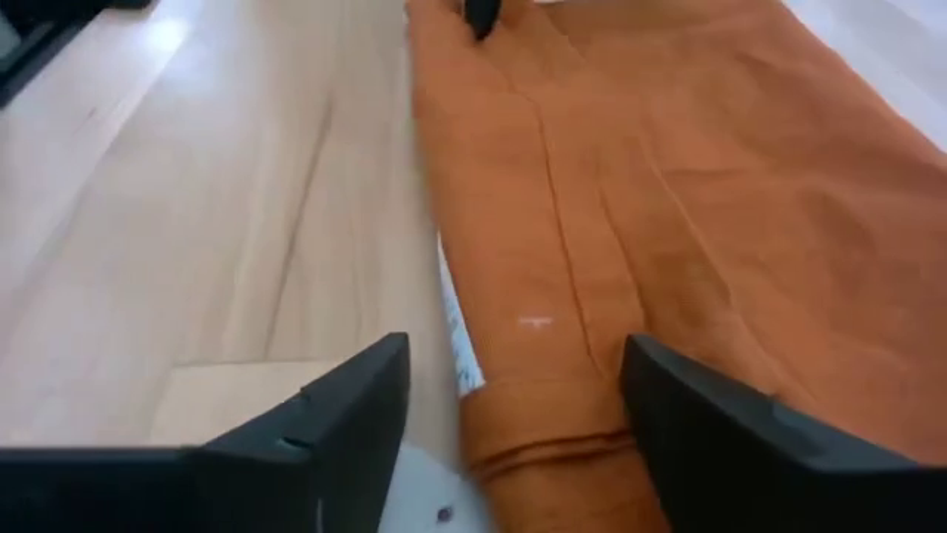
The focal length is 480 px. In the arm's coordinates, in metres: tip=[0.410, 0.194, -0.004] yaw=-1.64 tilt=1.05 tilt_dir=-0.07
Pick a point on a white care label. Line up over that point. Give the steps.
White care label: pixel (471, 382)
Spot straight below the gripper: (520, 354)
Error right in the image: about -0.011 m
Error up in the image: about -0.007 m
Image right, in the arm's axes = (cos(yaw), sin(yaw)) = (cos(-1.64), sin(-1.64)) = (-0.069, -0.998)
Image up, in the arm's axes = (-sin(yaw), cos(yaw)) = (0.998, -0.069)
Move = error right * image right + error up * image up = -0.011 * (-0.069, -0.998) + (-0.007) * (0.998, -0.069) = (-0.006, 0.011) m
Target = tip + move = (0.410, 0.194) + (-0.006, 0.011) = (0.404, 0.205) m
Distance to move = sqrt((-0.006)^2 + 0.011^2) = 0.013 m
Lined up to begin with (within 0.02 m)? 0.013 < 0.02, so yes
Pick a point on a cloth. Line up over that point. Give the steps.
Cloth: pixel (688, 191)
Spot straight below the gripper: (520, 354)
Error right in the image: about 0.056 m
Error up in the image: about 0.057 m
Image right, in the arm's axes = (cos(yaw), sin(yaw)) = (cos(-1.64), sin(-1.64)) = (-0.069, -0.998)
Image up, in the arm's axes = (-sin(yaw), cos(yaw)) = (0.998, -0.069)
Move = error right * image right + error up * image up = 0.056 * (-0.069, -0.998) + 0.057 * (0.998, -0.069) = (0.053, -0.060) m
Target = tip + move = (0.410, 0.194) + (0.053, -0.060) = (0.463, 0.134) m
Distance to move = sqrt(0.053^2 + (-0.060)^2) = 0.080 m
Lined up to begin with (within 0.02 m)? 0.080 >= 0.02, so no
